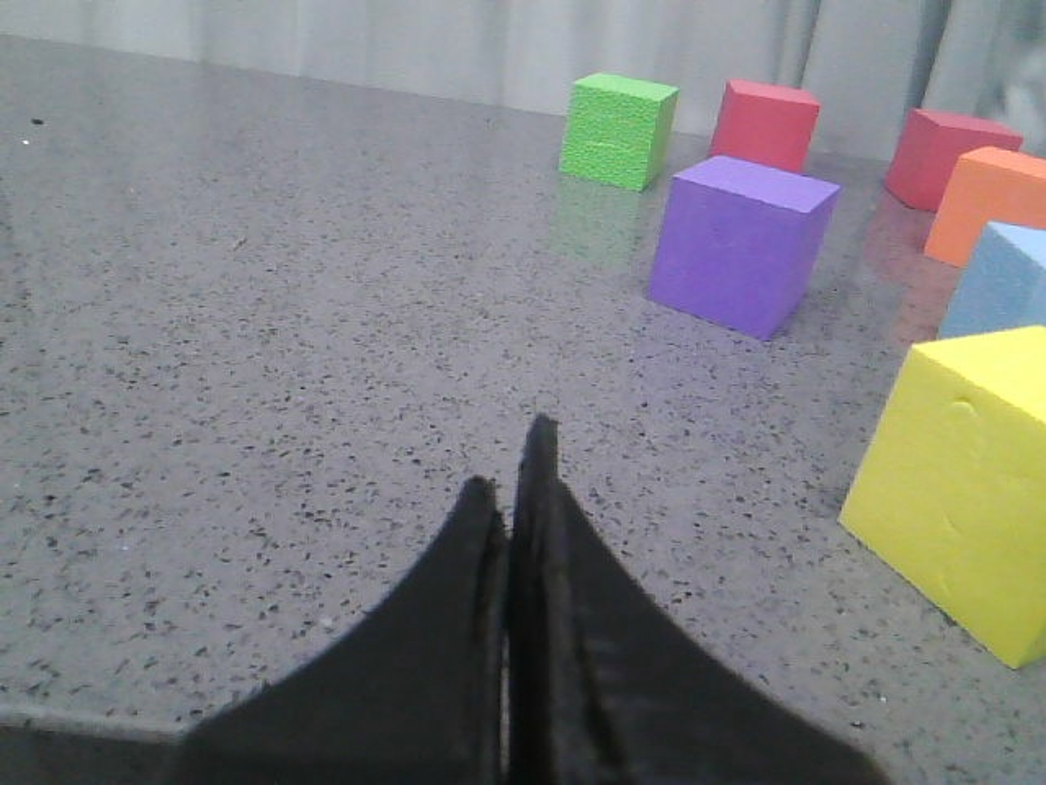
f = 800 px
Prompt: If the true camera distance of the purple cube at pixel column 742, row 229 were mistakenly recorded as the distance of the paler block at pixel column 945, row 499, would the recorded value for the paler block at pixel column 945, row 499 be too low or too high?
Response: Too high

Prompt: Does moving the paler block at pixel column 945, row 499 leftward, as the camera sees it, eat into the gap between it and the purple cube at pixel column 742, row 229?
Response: Yes

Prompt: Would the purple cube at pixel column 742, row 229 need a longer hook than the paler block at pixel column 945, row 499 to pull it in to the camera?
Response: Yes

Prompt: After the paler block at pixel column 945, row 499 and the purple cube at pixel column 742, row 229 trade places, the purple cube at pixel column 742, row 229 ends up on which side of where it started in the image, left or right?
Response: Right

